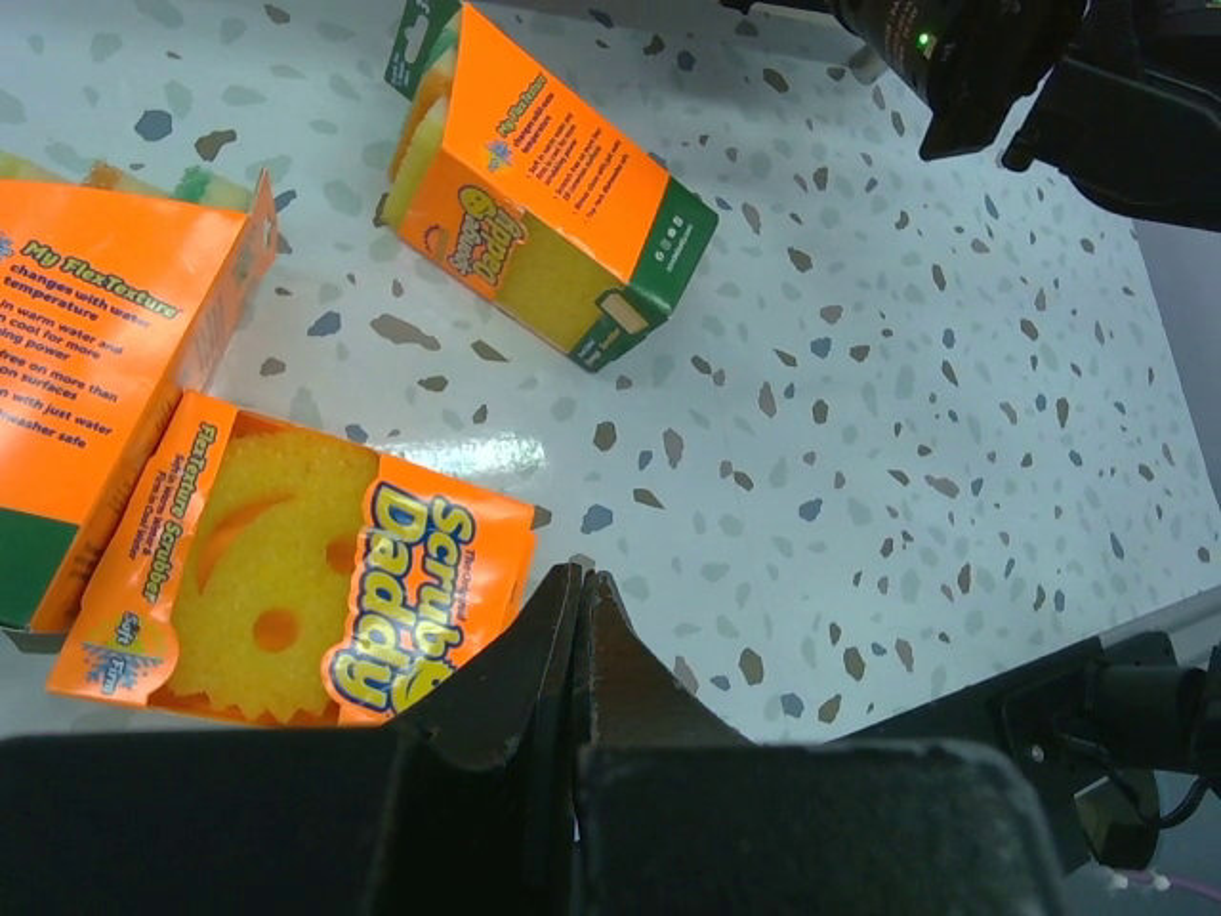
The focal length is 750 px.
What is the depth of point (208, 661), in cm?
23.8
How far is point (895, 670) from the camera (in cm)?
42.5
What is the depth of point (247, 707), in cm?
24.1
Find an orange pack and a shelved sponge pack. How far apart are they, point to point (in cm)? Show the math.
Orange pack: at (294, 577), depth ≈ 25.5 cm
Shelved sponge pack: at (519, 189), depth ≈ 29.0 cm
Offset across the image ≈ 16.3 cm
Depth offset = 29.0 - 25.5 = 3.5 cm
Distance = √(offset across the image² + depth offset²) = √(16.3² + 3.5²) = 16.7 cm
